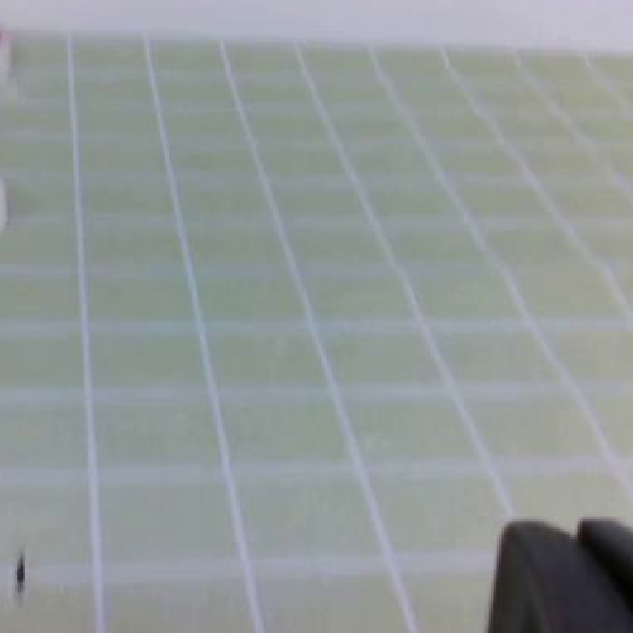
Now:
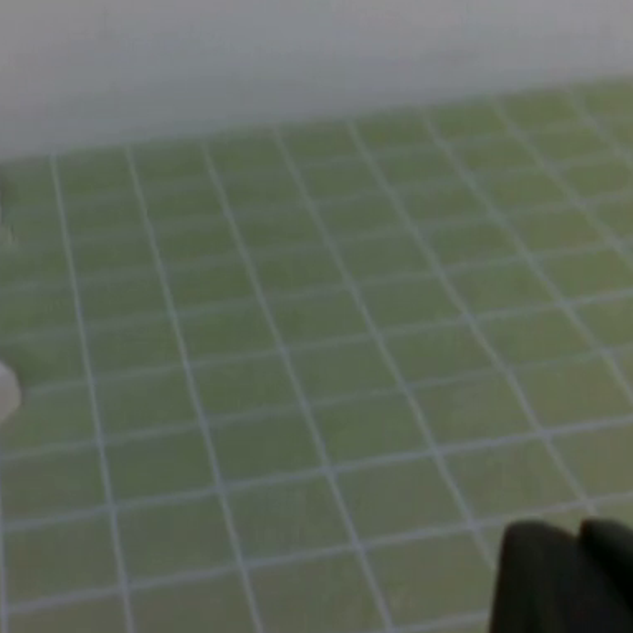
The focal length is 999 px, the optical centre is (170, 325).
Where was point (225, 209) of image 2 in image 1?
[236, 101]
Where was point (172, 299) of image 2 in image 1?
[172, 165]
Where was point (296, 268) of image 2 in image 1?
[301, 158]
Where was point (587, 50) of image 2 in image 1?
[610, 24]
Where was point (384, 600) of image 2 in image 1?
[355, 439]
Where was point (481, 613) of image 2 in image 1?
[454, 463]
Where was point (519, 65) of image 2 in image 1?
[542, 27]
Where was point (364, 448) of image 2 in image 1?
[351, 312]
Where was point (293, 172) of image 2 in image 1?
[308, 82]
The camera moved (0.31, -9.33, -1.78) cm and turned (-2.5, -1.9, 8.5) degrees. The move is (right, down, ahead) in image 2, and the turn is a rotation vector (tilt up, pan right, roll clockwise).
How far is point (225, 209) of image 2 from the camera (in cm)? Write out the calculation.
Same point in image 1: (236, 101)
Lens distortion: small
Corrected for the turn = (236, 101) rotated by (2.5, 1.9, -8.5) degrees = (233, 44)
Parallax in y = 44 − 209 = -165 px
Pixels from centre = 44 − 325 = -281 px
Depth = (focal length × move down − pixels from centre × move ahead) ÷ parallax = (999 × (-9.33) − (-281) × (-1.78)) ÷ (-165) = (-9320.67 − 500.18) ÷ (-165) = -9820.85 ÷ (-165) = 59.5 cm
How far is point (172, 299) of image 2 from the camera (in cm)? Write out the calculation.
Same point in image 1: (172, 165)
Lens distortion: small
Corrected for the turn = (172, 165) rotated by (2.5, 1.9, -8.5) degrees = (178, 119)
Parallax in y = 119 − 299 = -180 px
Pixels from centre = 119 − 325 = -206 px
Depth = (focal length × move down − pixels from centre × move ahead) ÷ parallax = (999 × (-9.33) − (-206) × (-1.78)) ÷ (-180) = (-9320.67 − 366.68) ÷ (-180) = -9687.35 ÷ (-180) = 53.8 cm
